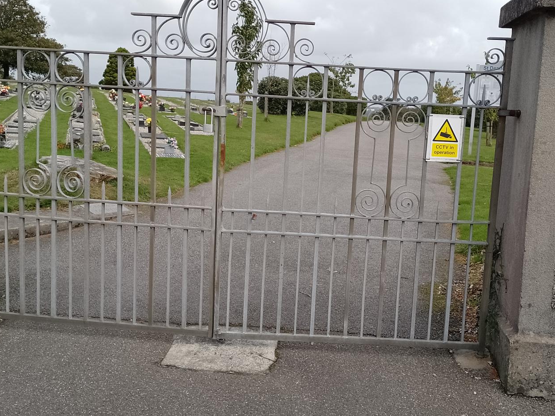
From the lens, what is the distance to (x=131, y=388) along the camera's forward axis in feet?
13.1

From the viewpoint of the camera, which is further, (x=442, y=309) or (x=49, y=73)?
(x=442, y=309)

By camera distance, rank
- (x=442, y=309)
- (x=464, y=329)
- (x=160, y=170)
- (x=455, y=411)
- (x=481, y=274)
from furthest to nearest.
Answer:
(x=160, y=170) → (x=481, y=274) → (x=442, y=309) → (x=464, y=329) → (x=455, y=411)

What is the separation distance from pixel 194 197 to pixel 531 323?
21.8 feet

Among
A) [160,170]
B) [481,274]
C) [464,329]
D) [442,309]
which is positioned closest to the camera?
[464,329]

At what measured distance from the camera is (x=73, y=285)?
596cm

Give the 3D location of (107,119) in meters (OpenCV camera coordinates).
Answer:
(-4.20, -2.21, 15.33)

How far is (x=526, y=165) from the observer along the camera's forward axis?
395 cm

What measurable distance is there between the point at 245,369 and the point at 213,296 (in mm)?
663

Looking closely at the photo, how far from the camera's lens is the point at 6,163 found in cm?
986

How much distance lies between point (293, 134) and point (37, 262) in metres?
11.3

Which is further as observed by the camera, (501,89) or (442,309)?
(442,309)

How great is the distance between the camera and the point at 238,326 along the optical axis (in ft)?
16.8

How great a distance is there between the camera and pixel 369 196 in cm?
446

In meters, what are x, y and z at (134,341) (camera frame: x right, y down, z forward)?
(-1.08, 1.01, 4.73)

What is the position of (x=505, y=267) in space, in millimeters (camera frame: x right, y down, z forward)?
(1624, 421, 4314)

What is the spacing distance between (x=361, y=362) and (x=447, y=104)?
6.41 feet

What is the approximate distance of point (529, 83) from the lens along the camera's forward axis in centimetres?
393

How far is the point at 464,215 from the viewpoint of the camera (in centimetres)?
1043

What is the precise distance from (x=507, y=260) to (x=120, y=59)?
308 centimetres

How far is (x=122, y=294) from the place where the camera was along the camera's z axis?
5.76 m

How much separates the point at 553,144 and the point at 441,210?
703 centimetres

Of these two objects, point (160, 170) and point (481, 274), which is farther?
point (160, 170)
